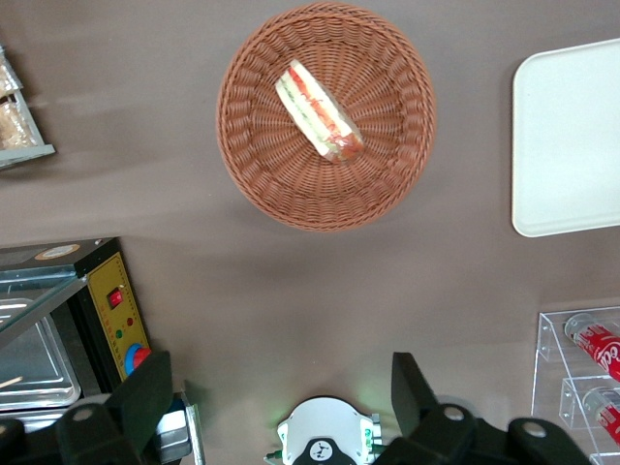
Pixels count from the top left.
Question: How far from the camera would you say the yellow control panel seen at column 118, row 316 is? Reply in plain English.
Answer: The z-distance from the camera to the yellow control panel seen at column 118, row 316 is 23.8 in.

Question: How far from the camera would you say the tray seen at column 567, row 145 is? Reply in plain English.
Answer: The z-distance from the camera to the tray seen at column 567, row 145 is 21.5 in.

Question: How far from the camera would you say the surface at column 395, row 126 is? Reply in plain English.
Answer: The z-distance from the camera to the surface at column 395, row 126 is 21.1 in.

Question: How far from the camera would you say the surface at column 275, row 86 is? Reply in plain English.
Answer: The z-distance from the camera to the surface at column 275, row 86 is 20.6 in.

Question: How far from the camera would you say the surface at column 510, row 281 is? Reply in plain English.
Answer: The z-distance from the camera to the surface at column 510, row 281 is 24.6 in.

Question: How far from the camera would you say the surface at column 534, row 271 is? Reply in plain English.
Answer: The z-distance from the camera to the surface at column 534, row 271 is 24.3 in.

